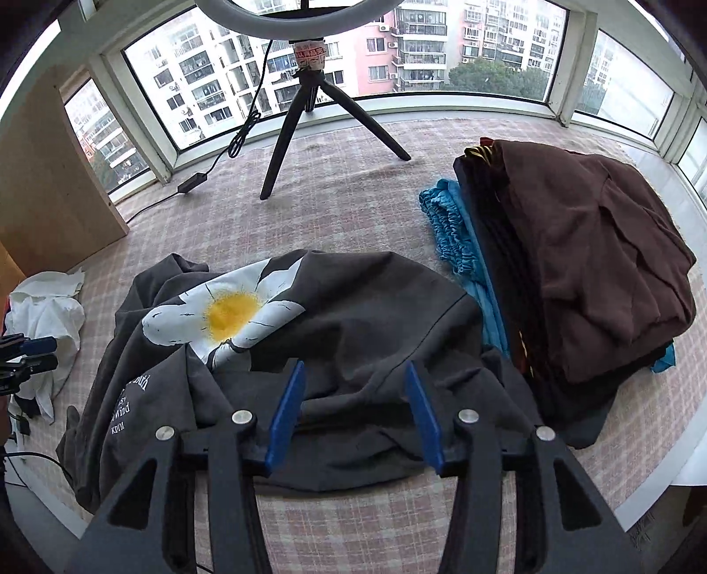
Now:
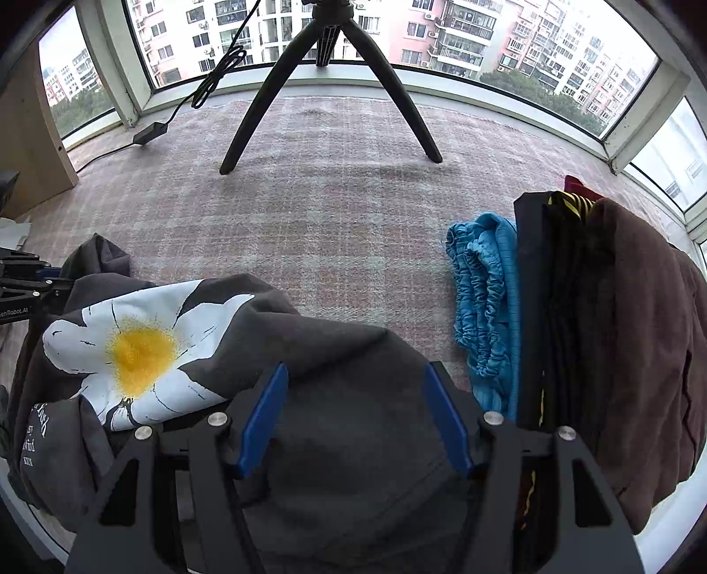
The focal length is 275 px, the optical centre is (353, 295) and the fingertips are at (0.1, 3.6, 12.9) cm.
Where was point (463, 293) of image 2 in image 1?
[437, 229]
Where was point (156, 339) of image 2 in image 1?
[243, 300]
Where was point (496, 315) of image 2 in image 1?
[459, 234]
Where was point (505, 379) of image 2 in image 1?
[479, 271]
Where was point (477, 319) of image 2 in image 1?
[450, 241]
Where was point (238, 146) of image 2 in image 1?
[272, 177]
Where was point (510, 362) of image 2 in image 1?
[478, 260]
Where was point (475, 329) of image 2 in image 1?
[450, 247]
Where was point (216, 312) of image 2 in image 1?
[284, 275]
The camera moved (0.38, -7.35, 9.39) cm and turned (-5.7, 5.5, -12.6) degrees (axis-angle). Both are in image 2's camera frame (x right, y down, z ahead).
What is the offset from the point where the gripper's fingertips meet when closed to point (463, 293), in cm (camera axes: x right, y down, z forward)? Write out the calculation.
Match in image 1: (437, 229)
Lens distortion: small
With the camera's turn undone = (437, 229) rotated by (5.7, -5.5, 12.6) degrees = (426, 219)
Disparity in y = 219 - 293 = -74 px
Pixels from centre = 219 - 295 = -76 px
Depth = (focal length · move down - pixels from centre · move ahead) / disparity = (275 · (-7.35) - (-76) · 9.39) / (-74) = (-2021.25 - (-713.64)) / (-74) = -1307.61 / (-74) = 17.7 cm
Right of the camera ≈ 7.5 cm
Down from the camera ≈ -0.1 cm
Offset = (right, down, depth) - fingertips = (7.5, -0.1, 17.7) - (0.1, 3.6, 12.9) = (7.4, -3.7, 4.8) cm
If I closed now, would that point be between the fingertips? no
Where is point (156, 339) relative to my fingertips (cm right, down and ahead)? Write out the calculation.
Match in image 1: (243, 300)
Lens distortion: too large to triangulate
Estimated depth ≈ 14.8 cm
Right of the camera ≈ -13.2 cm
Down from the camera ≈ 2.9 cm
Offset = (right, down, depth) - fingertips = (-13.2, 2.9, 14.8) - (0.1, 3.6, 12.9) = (-13.3, -0.7, 1.9) cm
If I closed now, would that point be between the fingertips? no
